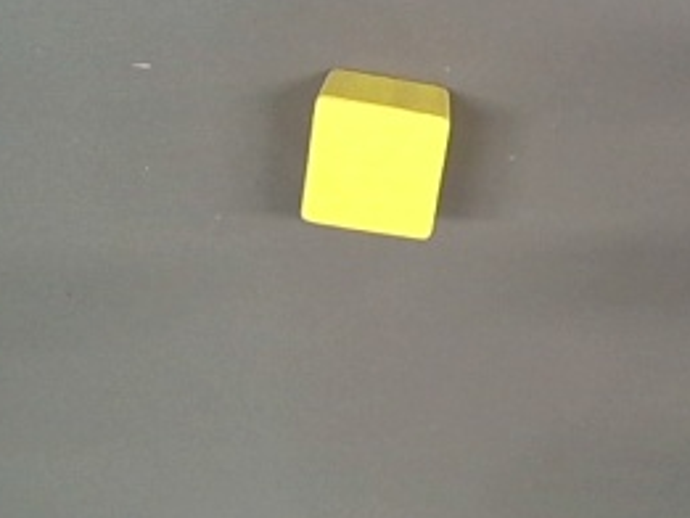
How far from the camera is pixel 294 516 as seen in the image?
0.498 m

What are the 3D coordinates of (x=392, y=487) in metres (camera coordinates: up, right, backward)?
(-0.106, 0.024, -0.488)

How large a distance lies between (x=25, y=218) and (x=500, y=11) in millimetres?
215

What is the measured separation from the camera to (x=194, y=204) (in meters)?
0.442

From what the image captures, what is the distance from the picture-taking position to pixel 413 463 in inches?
18.98

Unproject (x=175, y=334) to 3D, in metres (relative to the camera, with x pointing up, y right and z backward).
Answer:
(-0.032, -0.071, -0.466)

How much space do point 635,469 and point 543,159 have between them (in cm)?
16.0

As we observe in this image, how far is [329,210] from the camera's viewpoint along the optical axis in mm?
386

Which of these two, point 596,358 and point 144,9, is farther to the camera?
point 596,358

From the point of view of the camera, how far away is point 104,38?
418 millimetres

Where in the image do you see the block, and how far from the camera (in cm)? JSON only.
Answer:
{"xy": [379, 154], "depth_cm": 37.5}

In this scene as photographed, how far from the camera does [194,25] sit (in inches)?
16.24

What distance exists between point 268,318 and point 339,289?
0.112ft

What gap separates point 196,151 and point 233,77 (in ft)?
0.116

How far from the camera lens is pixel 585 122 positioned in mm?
413

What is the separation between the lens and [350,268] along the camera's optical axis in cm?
44.7

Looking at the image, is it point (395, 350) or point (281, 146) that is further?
point (395, 350)

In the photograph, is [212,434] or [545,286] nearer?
[545,286]
